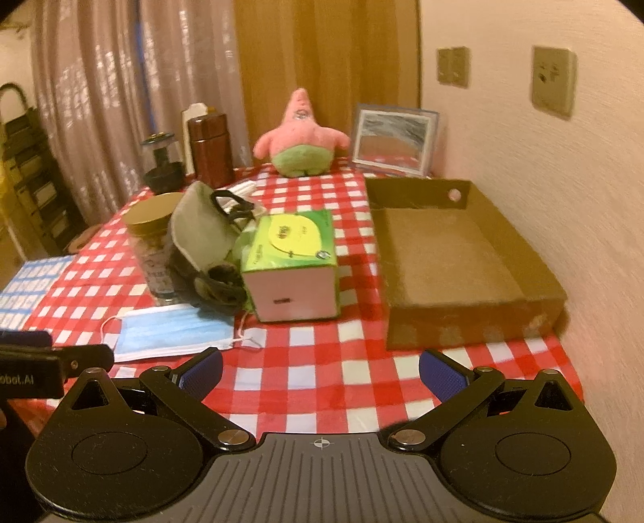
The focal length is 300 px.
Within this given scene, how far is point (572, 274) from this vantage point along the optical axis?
10.33 inches

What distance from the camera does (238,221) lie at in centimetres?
42.1

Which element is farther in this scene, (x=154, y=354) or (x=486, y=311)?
(x=154, y=354)

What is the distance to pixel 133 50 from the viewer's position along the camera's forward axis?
44.30 inches

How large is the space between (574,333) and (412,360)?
0.688ft

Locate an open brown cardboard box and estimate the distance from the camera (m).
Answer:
[455, 257], 0.426 m

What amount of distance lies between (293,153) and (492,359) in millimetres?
612

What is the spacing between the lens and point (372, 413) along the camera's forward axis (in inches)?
9.83

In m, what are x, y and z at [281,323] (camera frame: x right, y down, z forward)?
(-0.045, 0.055, 0.349)

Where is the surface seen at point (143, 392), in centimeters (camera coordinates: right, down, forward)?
(-5.2, 3.4, 7.3)

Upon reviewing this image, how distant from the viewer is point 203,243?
358mm

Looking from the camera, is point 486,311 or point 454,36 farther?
point 454,36

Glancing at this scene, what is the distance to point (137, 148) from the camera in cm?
153.0

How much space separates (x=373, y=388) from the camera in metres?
0.271

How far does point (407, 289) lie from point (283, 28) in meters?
0.749

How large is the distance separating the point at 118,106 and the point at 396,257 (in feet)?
6.425

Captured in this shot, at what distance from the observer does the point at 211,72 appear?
1.338m

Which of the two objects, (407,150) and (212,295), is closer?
(212,295)
